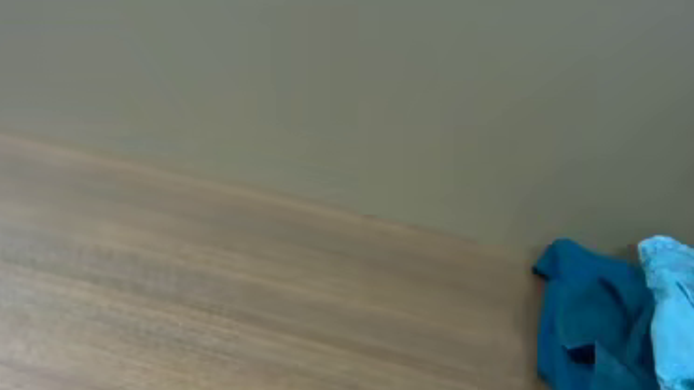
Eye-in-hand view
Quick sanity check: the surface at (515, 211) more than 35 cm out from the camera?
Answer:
Yes.
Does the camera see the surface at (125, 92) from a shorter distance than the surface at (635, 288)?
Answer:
No.
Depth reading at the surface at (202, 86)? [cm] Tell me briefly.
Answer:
About 61.7 cm.
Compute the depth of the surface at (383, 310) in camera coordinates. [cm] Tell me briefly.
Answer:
47.3 cm.
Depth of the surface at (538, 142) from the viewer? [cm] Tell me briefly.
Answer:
The camera is 57.5 cm from the surface at (538, 142).
